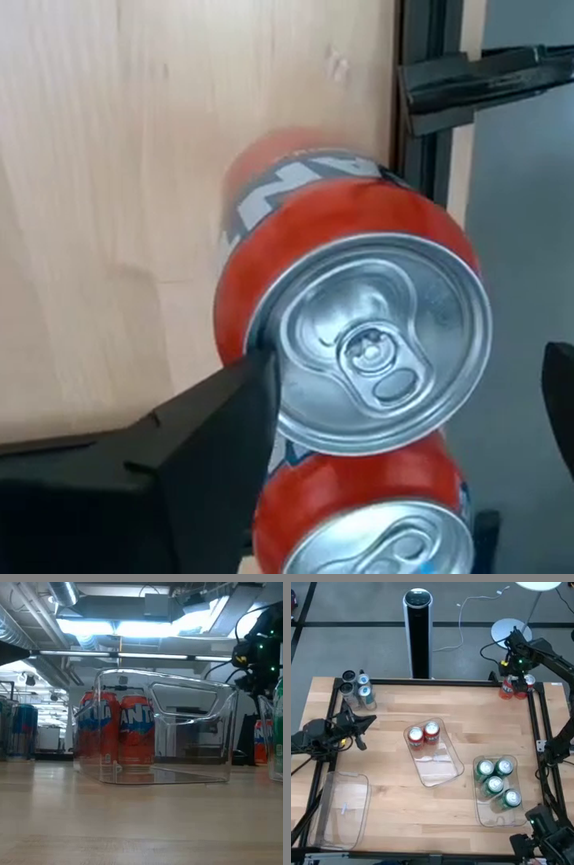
The spot at pixel (426,402) and the spot at pixel (184,509): which is further from the camera?
=> The spot at pixel (426,402).
Which is nearer to the camera, would you say: the red-and-white cans seen at (356,319) or the spot at pixel (120,497)?
=> The spot at pixel (120,497).
What depth would a depth sensor at the camera report for the spot at pixel (33,216)?
=> ~21.7 cm.
How far does the camera sit from the spot at pixel (254,154)?
=> ~21.2 cm.
